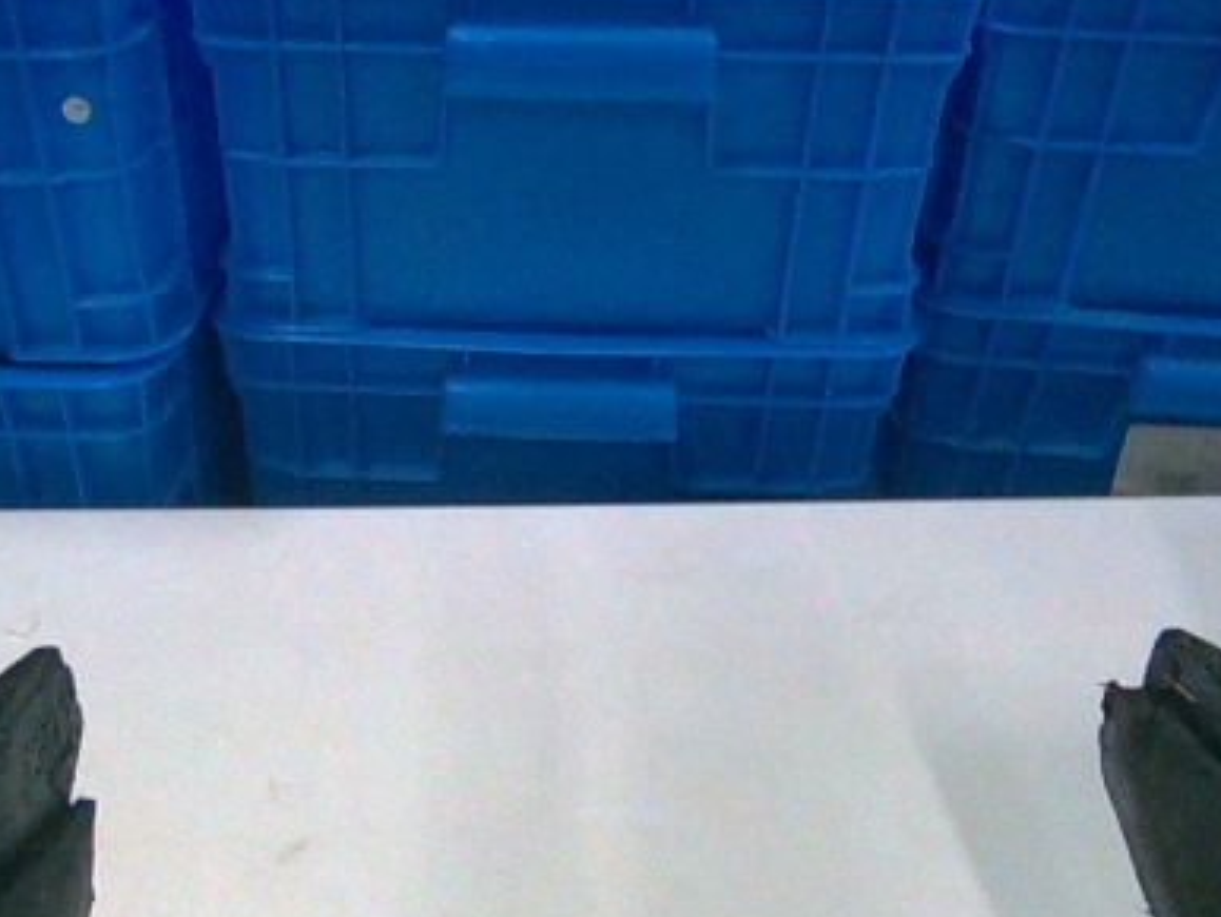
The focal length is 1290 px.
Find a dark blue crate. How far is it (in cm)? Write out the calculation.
Location: (615, 140)
Edges: (214, 68), (948, 83)
Size in pixels = sqrt((948 - 214)**2 + (83 - 68)**2) = 734 px
Real size ~ 28.9 cm
Depth = focal length * real size / size in pixels = 1290 * 28.9 / 734 = 50.8 cm
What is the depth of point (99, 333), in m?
0.522
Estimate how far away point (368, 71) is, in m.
0.502
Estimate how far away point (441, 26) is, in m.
0.489
